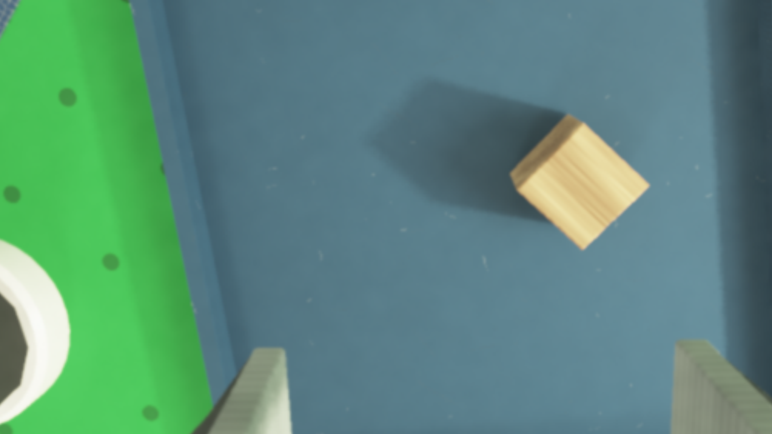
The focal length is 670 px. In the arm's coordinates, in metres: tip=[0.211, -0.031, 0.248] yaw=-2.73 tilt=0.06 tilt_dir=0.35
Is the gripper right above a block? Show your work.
Block: pixel (577, 180)
Where the gripper would land: (467, 204)
Offset right in the image ≈ 0.040 m
Offset up in the image ≈ 0.016 m
Image right, in the arm's axes = (cos(yaw), sin(yaw)) = (cos(-2.73), sin(-2.73)) = (-0.916, -0.400)
Image up, in the arm's axes = (-sin(yaw), cos(yaw)) = (0.400, -0.916)
Move = offset right * image right + offset up * image up = 0.040 * (-0.916, -0.400) + 0.016 * (0.400, -0.916) = (-0.030, -0.031) m
Target = tip + move = (0.211, -0.031) + (-0.030, -0.031) = (0.181, -0.062) m
Length of the move = sqrt((-0.030)^2 + (-0.031)^2) = 0.043 m
Lined up (within 0.02 m)? 0.043 >= 0.02, so no
